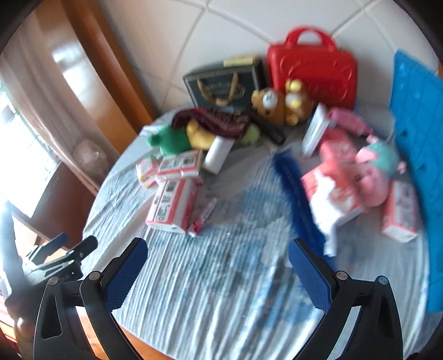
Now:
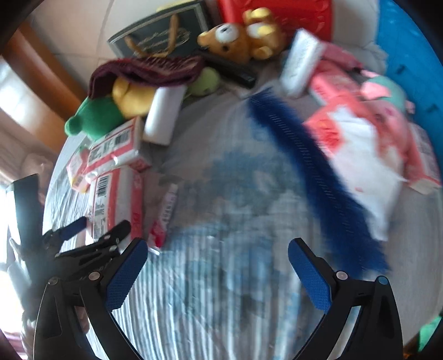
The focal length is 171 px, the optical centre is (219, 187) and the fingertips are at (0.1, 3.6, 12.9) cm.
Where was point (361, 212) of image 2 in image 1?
[324, 241]
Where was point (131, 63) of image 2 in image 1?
[204, 114]
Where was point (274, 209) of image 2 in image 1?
[271, 226]
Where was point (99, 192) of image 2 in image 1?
[167, 189]
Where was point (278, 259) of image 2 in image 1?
[264, 255]
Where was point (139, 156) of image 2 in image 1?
[198, 176]
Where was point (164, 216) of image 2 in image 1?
[204, 215]
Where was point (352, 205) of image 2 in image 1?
[319, 235]
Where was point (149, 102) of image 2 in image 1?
[210, 142]
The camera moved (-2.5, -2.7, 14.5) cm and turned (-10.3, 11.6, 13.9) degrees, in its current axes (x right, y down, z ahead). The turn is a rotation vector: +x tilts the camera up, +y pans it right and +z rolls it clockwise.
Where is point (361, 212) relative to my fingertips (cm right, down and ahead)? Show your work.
Same point in image 1: (324, 241)
Lens distortion: too large to triangulate
Estimated depth ≈ 15.0 cm
Right of the camera ≈ 16.9 cm
Down from the camera ≈ 3.0 cm
Offset = (right, down, depth) − fingertips = (16.9, 3.0, 15.0) − (0.1, 3.6, 12.9) = (16.8, -0.6, 2.1) cm
Between the fingers? no
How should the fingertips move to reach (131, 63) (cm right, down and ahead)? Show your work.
Same point in image 1: (204, 114)
Lens distortion: too large to triangulate
Estimated depth ≈ 16.8 cm
Right of the camera ≈ -12.5 cm
Down from the camera ≈ -17.6 cm
Offset = (right, down, depth) − fingertips = (-12.5, -17.6, 16.8) − (0.1, 3.6, 12.9) = (-12.6, -21.2, 3.9) cm
Between the fingers? no
